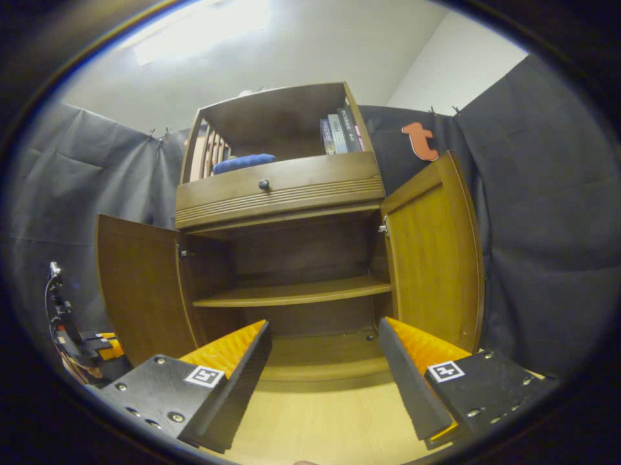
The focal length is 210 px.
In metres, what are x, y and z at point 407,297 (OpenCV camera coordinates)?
(0.204, 0.156, 0.388)

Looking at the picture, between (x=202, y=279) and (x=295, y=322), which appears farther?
(x=295, y=322)

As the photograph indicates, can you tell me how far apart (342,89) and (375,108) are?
0.469 meters

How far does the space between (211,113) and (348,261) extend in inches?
36.08

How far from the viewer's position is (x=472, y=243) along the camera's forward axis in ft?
0.581

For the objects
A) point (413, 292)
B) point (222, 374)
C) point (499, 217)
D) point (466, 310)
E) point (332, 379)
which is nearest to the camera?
point (222, 374)

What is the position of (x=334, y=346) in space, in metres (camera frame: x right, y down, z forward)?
(0.085, 0.498, 0.688)

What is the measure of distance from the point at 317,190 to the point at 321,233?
0.367 metres

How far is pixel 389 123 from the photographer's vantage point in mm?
973

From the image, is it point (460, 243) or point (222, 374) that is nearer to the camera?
point (222, 374)

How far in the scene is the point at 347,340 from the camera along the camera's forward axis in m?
0.726

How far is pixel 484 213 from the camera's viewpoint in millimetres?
817

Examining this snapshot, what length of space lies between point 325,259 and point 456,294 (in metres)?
0.639

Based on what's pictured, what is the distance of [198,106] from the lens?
5.528ft

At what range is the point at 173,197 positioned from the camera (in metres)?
0.869

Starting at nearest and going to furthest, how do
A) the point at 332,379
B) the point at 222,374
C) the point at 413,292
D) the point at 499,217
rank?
the point at 222,374
the point at 413,292
the point at 332,379
the point at 499,217

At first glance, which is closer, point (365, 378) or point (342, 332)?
point (365, 378)

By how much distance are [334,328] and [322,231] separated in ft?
1.576

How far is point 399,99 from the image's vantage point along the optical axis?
1831 mm

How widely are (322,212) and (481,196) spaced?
3.184 feet

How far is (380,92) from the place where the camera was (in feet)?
6.550

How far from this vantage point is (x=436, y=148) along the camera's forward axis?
945 mm

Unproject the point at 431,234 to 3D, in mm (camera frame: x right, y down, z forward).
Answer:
(180, 3, 274)
